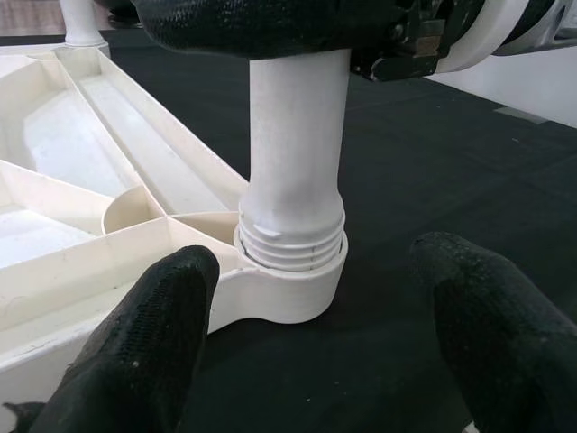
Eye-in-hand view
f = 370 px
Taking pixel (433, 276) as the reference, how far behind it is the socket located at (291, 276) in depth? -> 3.8 in.
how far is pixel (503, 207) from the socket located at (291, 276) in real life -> 10.4 in.
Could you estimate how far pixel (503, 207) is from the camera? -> 13.8 in.
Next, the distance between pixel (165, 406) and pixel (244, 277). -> 4.6 in.
